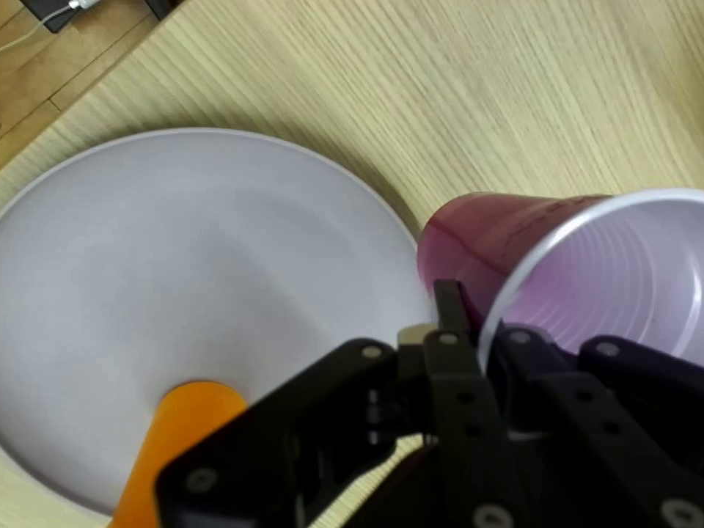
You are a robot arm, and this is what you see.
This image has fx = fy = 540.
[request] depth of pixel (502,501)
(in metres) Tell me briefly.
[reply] Approximately 0.072 meters.
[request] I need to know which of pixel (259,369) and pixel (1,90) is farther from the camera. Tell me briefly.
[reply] Pixel (1,90) is the farther one.
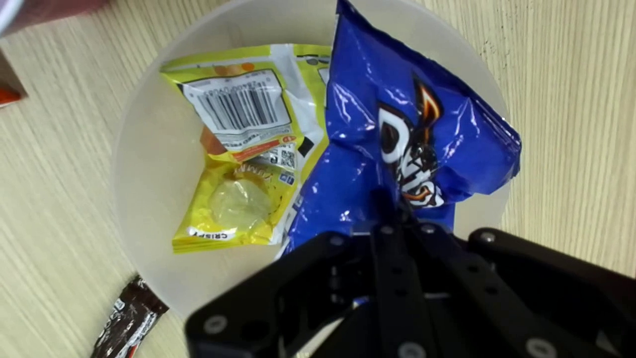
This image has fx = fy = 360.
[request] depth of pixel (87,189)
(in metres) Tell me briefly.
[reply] Approximately 0.246 meters.
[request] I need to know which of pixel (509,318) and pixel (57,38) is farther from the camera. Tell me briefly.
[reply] Pixel (57,38) is the farther one.
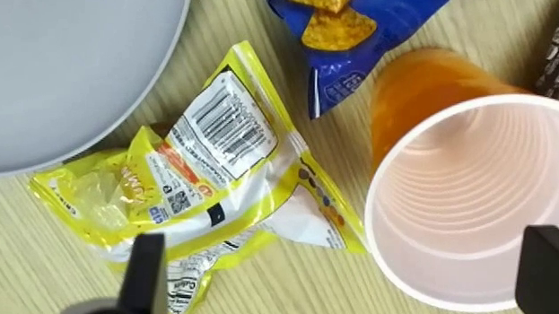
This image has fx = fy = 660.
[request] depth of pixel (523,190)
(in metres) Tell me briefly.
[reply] Approximately 0.297 meters.
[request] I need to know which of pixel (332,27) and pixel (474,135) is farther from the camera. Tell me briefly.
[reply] Pixel (474,135) is the farther one.
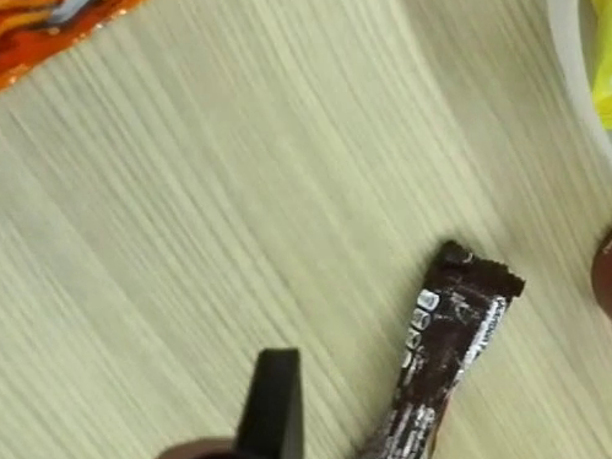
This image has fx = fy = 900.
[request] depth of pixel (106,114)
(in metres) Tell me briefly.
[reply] Approximately 0.319 meters.
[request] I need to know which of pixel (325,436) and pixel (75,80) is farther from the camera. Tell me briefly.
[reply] Pixel (325,436) is the farther one.
